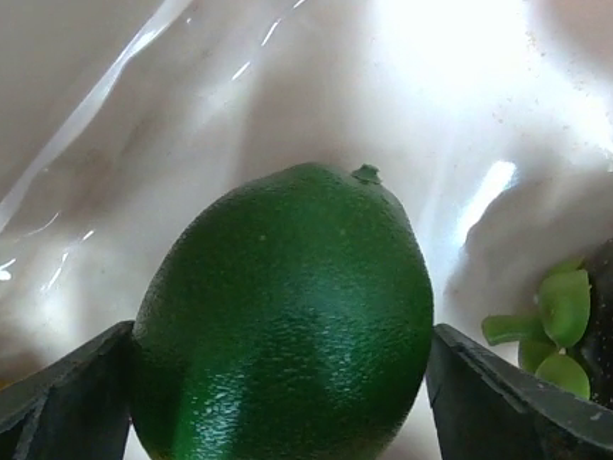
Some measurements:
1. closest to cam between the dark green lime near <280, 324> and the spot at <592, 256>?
the dark green lime near <280, 324>
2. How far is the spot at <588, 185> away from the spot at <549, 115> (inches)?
around 0.9 in
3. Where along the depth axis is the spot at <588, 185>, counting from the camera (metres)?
around 0.161 m
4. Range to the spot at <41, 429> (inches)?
around 3.3 in
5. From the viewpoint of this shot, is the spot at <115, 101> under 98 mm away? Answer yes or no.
no
